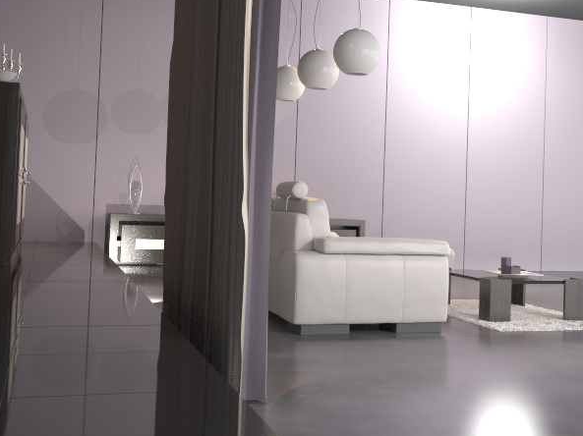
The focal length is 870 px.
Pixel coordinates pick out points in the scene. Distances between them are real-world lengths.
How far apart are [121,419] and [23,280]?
113 inches

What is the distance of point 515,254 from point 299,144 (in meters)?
2.85

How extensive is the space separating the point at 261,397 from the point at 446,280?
211 cm

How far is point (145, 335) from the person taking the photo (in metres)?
2.83

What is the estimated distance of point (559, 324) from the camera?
5.38m

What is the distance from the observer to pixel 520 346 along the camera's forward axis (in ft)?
15.2

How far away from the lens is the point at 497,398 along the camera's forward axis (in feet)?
11.1

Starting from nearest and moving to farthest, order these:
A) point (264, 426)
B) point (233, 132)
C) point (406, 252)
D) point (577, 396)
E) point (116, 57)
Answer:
point (264, 426) → point (233, 132) → point (577, 396) → point (406, 252) → point (116, 57)

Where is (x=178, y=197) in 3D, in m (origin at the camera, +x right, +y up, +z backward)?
(-0.52, 0.10, -4.11)

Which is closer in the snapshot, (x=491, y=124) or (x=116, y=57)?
(x=116, y=57)

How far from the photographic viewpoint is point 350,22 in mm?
9272

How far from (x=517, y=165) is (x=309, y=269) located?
18.7 ft

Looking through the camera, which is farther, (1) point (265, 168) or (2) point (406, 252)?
(2) point (406, 252)

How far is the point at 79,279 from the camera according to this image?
15.0 feet

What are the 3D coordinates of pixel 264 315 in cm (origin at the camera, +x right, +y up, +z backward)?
(-9, -35, -320)

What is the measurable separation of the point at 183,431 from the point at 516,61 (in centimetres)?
887

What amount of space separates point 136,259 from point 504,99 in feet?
14.8

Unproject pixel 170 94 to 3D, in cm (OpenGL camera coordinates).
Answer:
(-62, 63, -450)

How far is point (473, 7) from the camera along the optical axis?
9.64 metres

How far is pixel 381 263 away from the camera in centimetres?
493

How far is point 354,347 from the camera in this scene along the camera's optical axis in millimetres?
4491

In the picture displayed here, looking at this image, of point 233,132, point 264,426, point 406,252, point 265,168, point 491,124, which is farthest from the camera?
point 491,124
